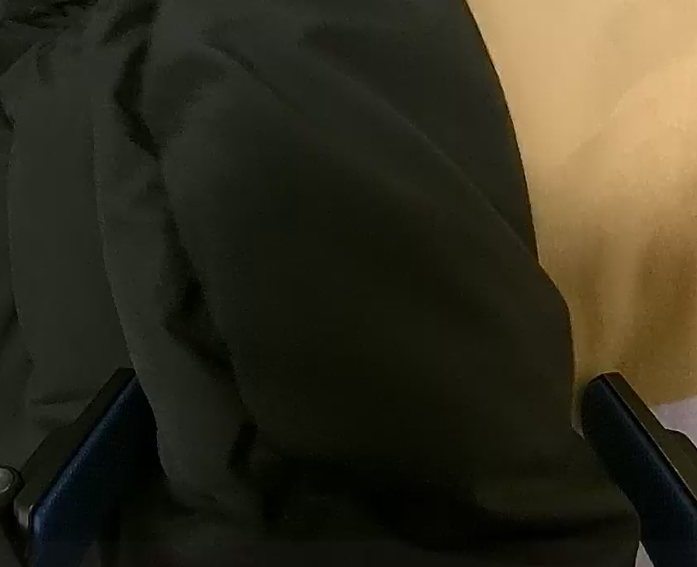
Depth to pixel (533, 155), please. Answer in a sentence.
In this image, the depth of pixel (533, 155) is roughly 9.3 centimeters.
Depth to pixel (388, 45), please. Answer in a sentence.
In this image, the depth of pixel (388, 45) is roughly 8.8 centimeters.
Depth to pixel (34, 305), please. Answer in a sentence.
In this image, the depth of pixel (34, 305) is roughly 11.7 centimeters.
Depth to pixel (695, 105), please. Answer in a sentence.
In this image, the depth of pixel (695, 105) is roughly 7.4 centimeters.
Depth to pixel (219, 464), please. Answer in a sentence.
In this image, the depth of pixel (219, 464) is roughly 8.8 centimeters.
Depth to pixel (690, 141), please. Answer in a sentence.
In this image, the depth of pixel (690, 141) is roughly 7.6 centimeters.
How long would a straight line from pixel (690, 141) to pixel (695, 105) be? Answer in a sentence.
Taking depth into account, pixel (690, 141) and pixel (695, 105) are 0.7 centimeters apart.
